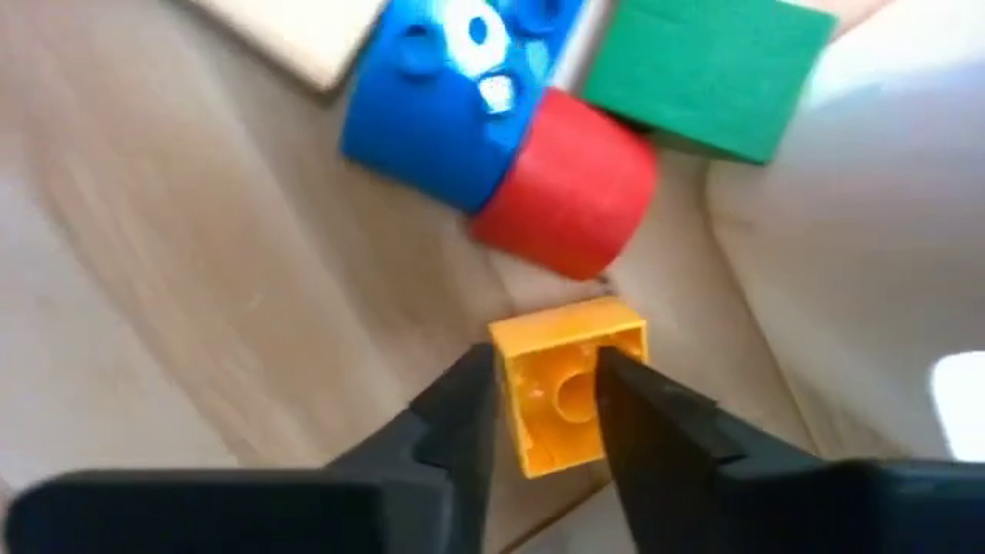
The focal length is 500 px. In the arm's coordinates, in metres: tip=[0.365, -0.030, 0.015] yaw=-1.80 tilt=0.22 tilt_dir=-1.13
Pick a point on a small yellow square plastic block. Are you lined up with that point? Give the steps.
Small yellow square plastic block: pixel (562, 382)
Going straight down, the gripper lands at: (545, 360)
Error right in the image ≈ 0.003 m
Error up in the image ≈ -0.004 m
Image right, in the arm's axes = (cos(yaw), sin(yaw)) = (cos(-1.80), sin(-1.80)) = (-0.227, -0.974)
Image up, in the arm's axes = (-sin(yaw), cos(yaw)) = (0.974, -0.227)
Move = error right × image right + error up × image up = 0.003 × (-0.227, -0.974) + (-0.004) × (0.974, -0.227) = (-0.005, -0.002) m
New position = tip + move = (0.365, -0.030) + (-0.005, -0.002) = (0.360, -0.032) m
Distance to move = √((-0.005)² + (-0.002)²) = 0.005 m
Lined up (within 0.02 m)? 0.005 < 0.02, so yes
